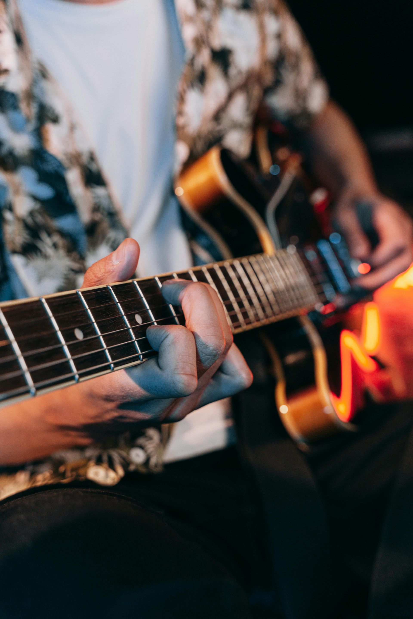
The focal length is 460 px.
Q1. If you stretched a string from the hollow body guitar seen at x=304, y=337 straight to pixel x=384, y=301, how long would it be?
A1. ~16.3 cm.

Q2. Nearer to camera: pixel x=34, y=356, or the hollow body guitar seen at x=304, y=337?
A2. Pixel x=34, y=356.

Q3. Estimate the camera's range to pixel x=360, y=497.
A3. ~36.6 cm.

Q4. What's the distance from my viewpoint to pixel x=384, y=301?
A4. ~51.2 cm.

Q5. Please compute the straight-line distance between pixel x=34, y=356 and pixel x=360, y=497.
A5. ~28.6 cm.

